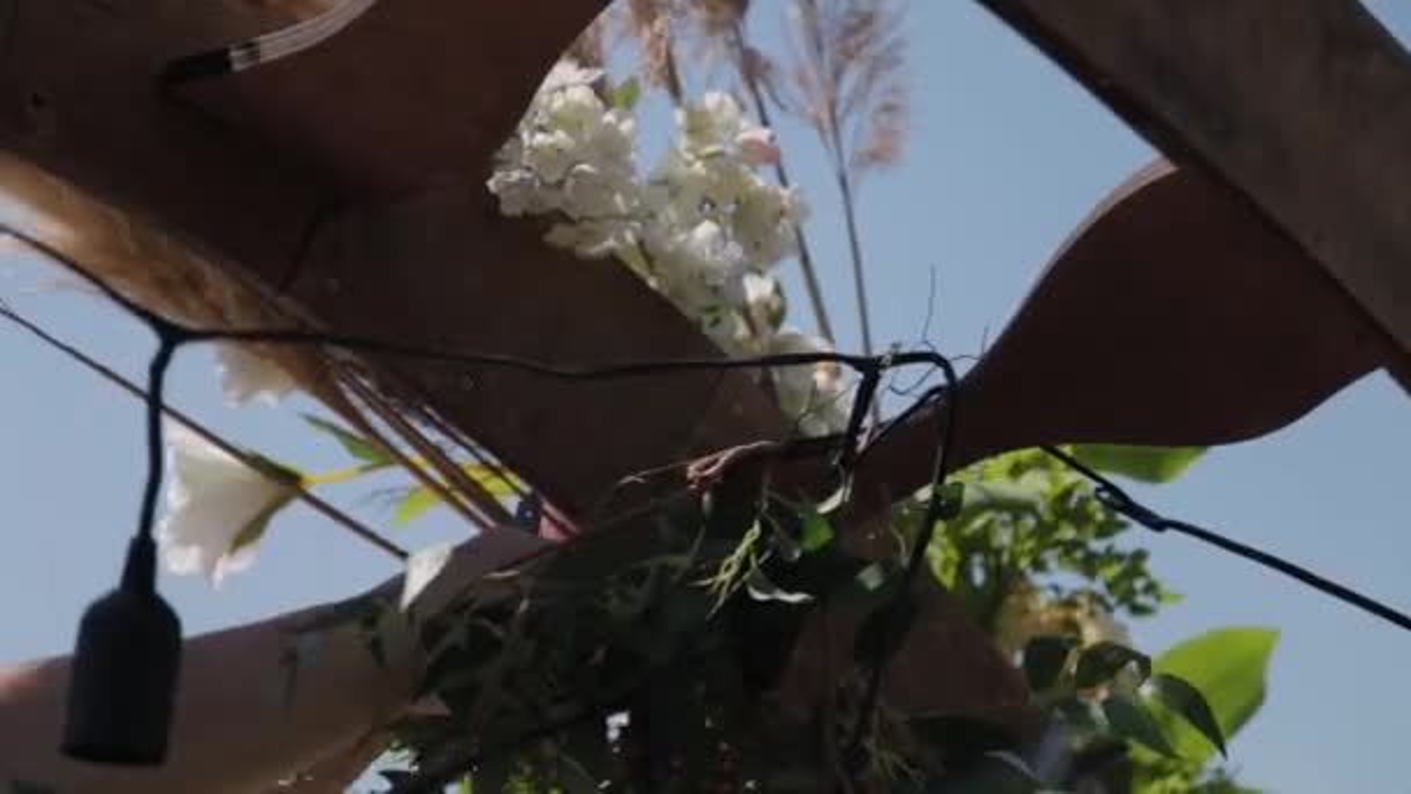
the hanging light fixture at pixel (131, 630) length estimate: 0.2 metres.
the white flower at pixel (674, 219)_width: 0.1 metres.
distance camera to the hanging light fixture at pixel (131, 630): 1.6 metres.
est. distance the thin twig at pixel (783, 182) to the white flower at pixel (674, 219): 0.1 metres.
